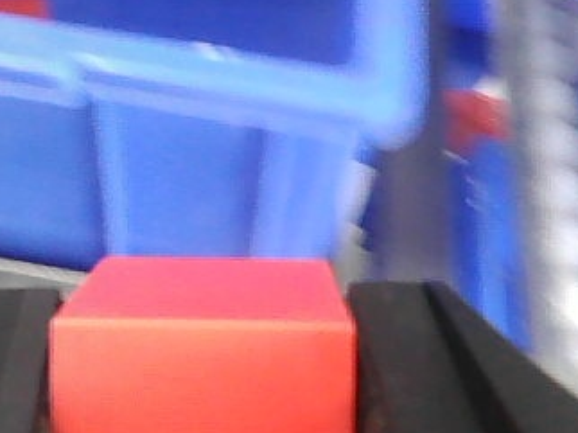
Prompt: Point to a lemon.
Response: Not in this picture.

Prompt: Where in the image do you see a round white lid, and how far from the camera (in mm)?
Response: Not in the image.

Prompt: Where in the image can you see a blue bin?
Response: x=219, y=87

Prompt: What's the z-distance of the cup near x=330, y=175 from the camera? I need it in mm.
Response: Can't see any cup.

